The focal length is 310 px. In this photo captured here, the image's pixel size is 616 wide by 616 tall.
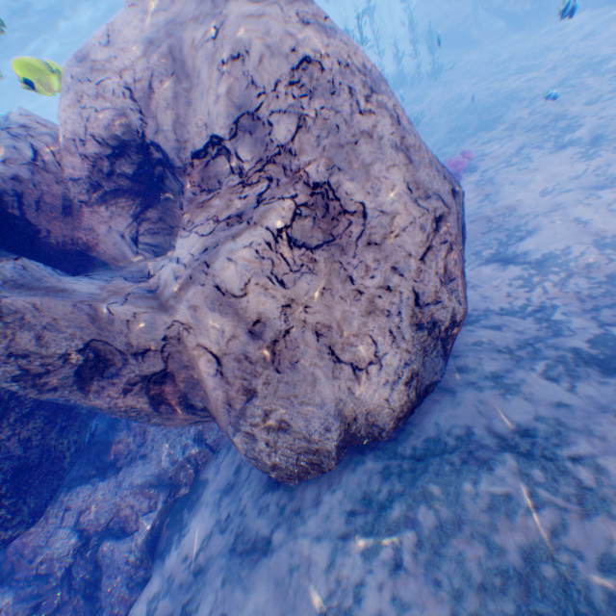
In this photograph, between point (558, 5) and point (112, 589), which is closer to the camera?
point (112, 589)

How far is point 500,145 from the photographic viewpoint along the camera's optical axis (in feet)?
35.3

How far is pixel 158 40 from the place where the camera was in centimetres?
401

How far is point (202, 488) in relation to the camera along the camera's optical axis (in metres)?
5.54

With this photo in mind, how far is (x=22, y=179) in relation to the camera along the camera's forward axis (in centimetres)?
398

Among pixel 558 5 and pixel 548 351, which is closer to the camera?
pixel 548 351

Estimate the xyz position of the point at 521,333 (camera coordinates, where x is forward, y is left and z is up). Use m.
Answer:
(4.97, -3.44, -0.41)

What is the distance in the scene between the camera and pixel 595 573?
7.98 feet

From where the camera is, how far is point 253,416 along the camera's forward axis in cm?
361

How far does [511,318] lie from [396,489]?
3.82m

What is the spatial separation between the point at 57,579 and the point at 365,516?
564 cm

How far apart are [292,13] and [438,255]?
315 centimetres

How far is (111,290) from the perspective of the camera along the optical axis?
3883mm

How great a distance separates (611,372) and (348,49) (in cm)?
519

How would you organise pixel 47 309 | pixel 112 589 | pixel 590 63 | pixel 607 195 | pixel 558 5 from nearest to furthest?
pixel 47 309
pixel 112 589
pixel 607 195
pixel 590 63
pixel 558 5

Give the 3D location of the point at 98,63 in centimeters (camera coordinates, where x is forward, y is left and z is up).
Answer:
(416, 283, 331)

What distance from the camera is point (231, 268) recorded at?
3256 mm

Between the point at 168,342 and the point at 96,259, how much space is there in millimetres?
2263

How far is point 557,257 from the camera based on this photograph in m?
6.50

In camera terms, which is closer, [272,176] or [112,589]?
[272,176]

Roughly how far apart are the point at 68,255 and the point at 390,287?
474 cm

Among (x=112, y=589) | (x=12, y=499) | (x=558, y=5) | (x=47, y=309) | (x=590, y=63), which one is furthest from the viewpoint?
(x=558, y=5)

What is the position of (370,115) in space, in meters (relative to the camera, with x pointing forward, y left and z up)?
(3.55, -0.72, 2.21)
